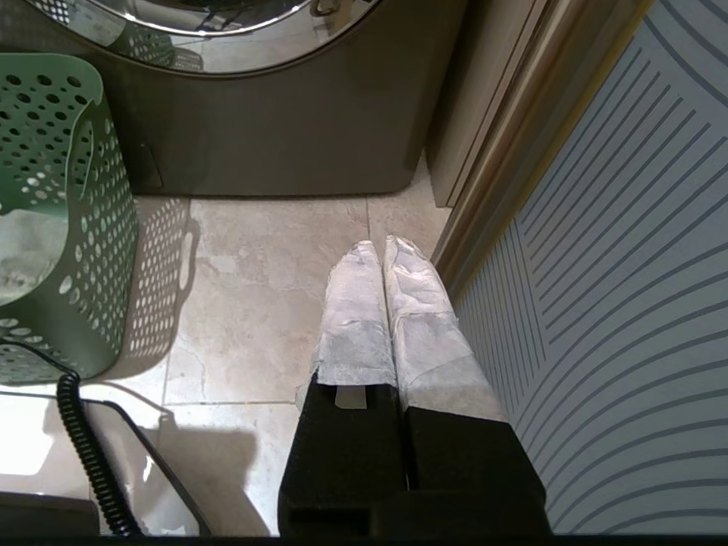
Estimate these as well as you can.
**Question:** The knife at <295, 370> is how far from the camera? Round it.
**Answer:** This photo doesn't show any knife.

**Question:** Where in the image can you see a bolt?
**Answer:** I don't see the bolt anywhere in the frame.

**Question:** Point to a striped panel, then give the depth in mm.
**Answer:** <672, 266>, 238 millimetres

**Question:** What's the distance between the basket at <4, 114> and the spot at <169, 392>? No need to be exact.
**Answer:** That's roughly 469 millimetres.

